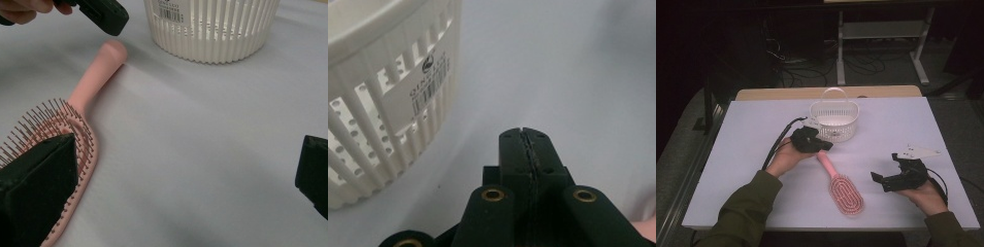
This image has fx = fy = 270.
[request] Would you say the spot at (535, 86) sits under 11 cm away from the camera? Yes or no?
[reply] no
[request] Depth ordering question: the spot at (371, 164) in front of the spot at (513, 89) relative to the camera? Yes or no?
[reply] yes
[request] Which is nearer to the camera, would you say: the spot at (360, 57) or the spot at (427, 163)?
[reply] spot at (360, 57)
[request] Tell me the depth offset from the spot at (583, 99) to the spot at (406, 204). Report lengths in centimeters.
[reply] -5.2
